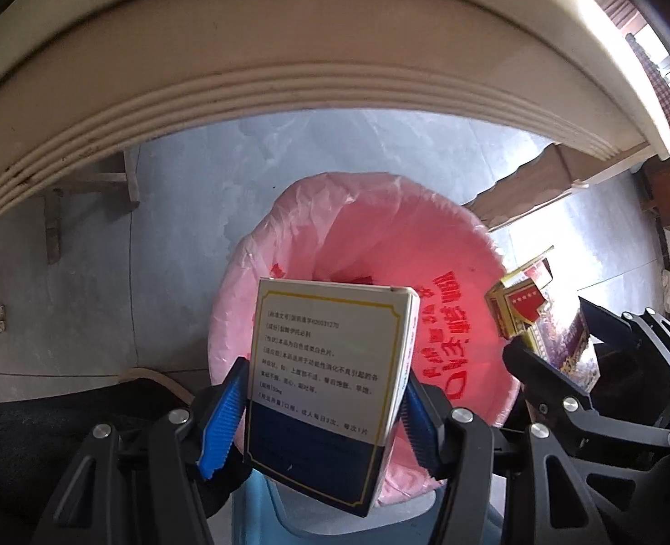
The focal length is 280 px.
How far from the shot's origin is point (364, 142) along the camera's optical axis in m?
0.53

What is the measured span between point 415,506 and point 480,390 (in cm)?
17.6

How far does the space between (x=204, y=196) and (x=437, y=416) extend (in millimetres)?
496

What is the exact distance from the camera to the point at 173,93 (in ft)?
0.27

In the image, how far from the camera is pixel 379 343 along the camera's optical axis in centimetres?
8.2

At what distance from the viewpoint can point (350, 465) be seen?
0.08m

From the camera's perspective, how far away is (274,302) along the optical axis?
10.2cm

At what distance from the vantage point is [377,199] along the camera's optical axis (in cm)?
20.6

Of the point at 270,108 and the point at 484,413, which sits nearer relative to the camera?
the point at 270,108

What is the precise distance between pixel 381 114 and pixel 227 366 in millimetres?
601

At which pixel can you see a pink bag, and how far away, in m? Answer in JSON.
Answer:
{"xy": [397, 239], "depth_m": 0.266}

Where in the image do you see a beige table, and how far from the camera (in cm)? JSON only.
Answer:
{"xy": [278, 97], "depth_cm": 10.5}

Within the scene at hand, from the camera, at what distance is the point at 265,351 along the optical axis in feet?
0.33

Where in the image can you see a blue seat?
(324,544)

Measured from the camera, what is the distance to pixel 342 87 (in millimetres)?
107

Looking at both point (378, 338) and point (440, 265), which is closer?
point (378, 338)

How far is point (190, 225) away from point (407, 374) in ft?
1.51

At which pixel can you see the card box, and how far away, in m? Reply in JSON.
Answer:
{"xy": [547, 330], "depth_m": 0.105}

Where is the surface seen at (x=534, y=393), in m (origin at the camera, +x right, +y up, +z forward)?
(0.087, -0.050, 0.089)

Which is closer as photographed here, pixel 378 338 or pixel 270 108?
pixel 378 338

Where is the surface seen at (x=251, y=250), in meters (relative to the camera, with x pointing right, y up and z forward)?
(-0.053, 0.015, 0.174)
